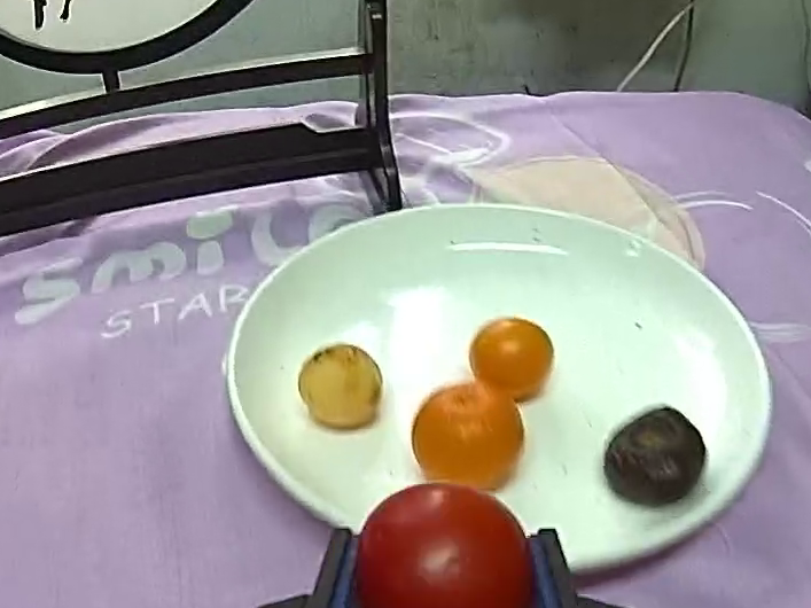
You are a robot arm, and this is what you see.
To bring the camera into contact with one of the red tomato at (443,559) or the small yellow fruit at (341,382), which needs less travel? The red tomato.
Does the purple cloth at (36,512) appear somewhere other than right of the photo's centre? Yes.
